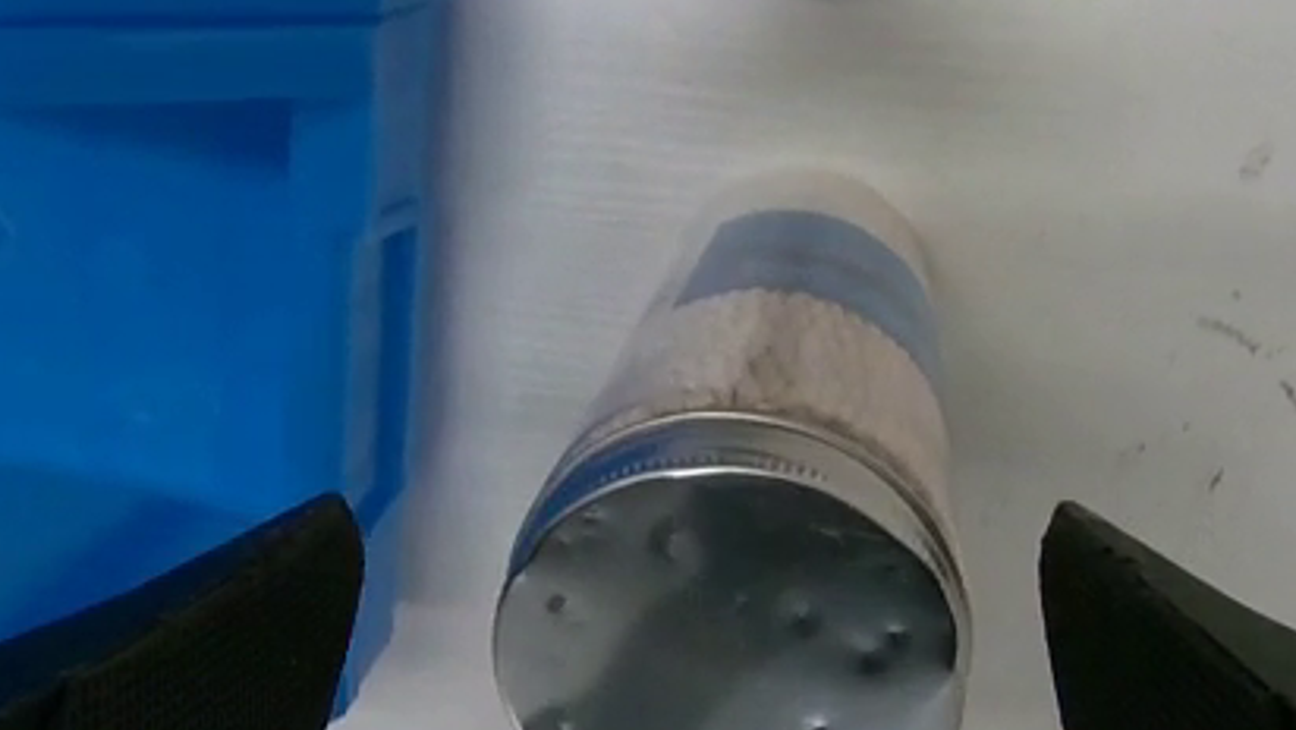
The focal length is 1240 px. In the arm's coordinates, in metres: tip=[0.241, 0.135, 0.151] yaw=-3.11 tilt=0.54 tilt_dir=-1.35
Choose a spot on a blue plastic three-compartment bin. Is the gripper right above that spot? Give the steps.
Blue plastic three-compartment bin: at (95, 265)
Spot straight below the gripper: (697, 530)
Gap right in the image: about -0.167 m
Gap up in the image: about -0.007 m (measured in the arm's xy plane; from this camera angle, the point appears above the landing spot)
Image right, in the arm's axes = (cos(yaw), sin(yaw)) = (cos(-3.11), sin(-3.11)) = (-1.000, -0.032)
Image up, in the arm's axes = (-sin(yaw), cos(yaw)) = (0.032, -1.000)
Move = gap right * image right + gap up * image up = -0.167 * (-1.000, -0.032) + (-0.007) * (0.032, -1.000) = (0.167, 0.012) m
New position = tip + move = (0.241, 0.135) + (0.167, 0.012) = (0.408, 0.147) m
Distance to move = sqrt(0.167^2 + 0.012^2) = 0.167 m
Lined up (within 0.02 m)? 0.167 >= 0.02, so no
